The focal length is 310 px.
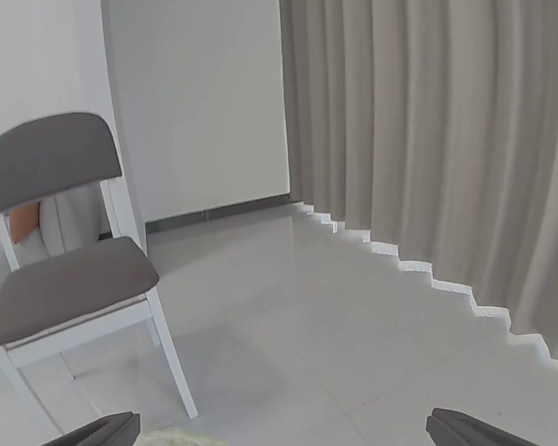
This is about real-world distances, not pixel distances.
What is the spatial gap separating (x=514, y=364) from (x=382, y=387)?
46.1cm

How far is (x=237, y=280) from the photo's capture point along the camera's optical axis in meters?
1.46

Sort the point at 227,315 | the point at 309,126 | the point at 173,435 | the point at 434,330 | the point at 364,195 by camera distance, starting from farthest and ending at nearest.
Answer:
the point at 309,126 > the point at 364,195 > the point at 227,315 > the point at 434,330 > the point at 173,435

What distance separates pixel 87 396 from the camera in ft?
2.64

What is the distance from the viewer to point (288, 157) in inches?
96.39

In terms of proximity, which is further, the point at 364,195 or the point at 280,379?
the point at 364,195

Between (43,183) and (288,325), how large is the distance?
0.91 metres

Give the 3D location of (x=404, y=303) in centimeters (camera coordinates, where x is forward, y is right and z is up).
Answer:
(117.7, 50.4, -31.4)

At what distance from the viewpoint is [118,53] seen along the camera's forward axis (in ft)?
5.84

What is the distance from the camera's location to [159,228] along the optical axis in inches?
85.65

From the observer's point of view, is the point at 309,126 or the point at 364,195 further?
the point at 309,126

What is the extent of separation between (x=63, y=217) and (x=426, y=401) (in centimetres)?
152.4

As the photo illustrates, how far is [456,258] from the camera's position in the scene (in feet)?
3.92

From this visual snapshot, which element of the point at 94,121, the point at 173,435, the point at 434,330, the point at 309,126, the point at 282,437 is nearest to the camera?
the point at 173,435

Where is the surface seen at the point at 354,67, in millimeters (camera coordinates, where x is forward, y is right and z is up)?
(1526, 382, 803)

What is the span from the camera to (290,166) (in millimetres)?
2451

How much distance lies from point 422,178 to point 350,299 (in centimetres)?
60.7

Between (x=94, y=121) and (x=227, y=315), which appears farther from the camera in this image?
(x=227, y=315)

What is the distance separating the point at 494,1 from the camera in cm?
84.0

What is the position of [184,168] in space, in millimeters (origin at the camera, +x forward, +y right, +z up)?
(2148, -653, 387)

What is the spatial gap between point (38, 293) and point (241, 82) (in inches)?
78.08

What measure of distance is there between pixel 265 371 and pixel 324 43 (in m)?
1.77

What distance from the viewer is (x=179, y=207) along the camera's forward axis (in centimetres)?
220.1
